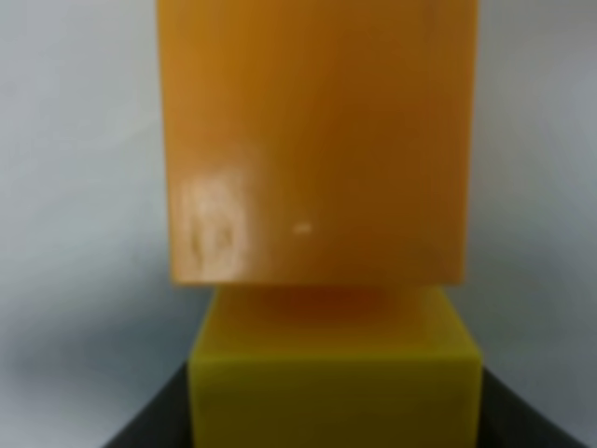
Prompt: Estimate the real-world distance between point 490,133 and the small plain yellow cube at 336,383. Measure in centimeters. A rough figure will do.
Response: 7 cm.

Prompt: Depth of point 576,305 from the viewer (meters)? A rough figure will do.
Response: 0.13 m.

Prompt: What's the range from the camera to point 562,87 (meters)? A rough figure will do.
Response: 0.12 m.

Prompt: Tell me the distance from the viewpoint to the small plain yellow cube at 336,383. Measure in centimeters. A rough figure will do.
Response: 10 cm.

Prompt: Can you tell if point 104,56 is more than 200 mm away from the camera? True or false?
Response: False.

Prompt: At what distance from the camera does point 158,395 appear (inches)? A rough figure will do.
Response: 4 in.

